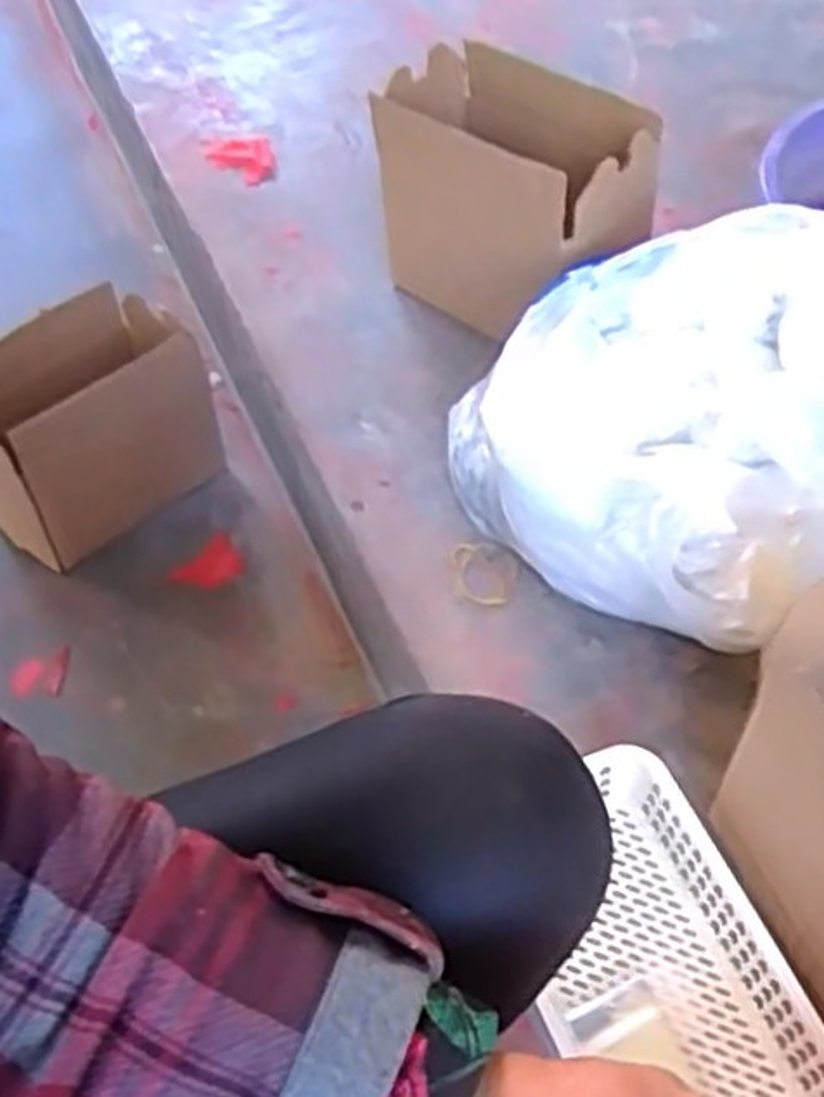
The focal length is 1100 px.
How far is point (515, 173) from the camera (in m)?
0.812
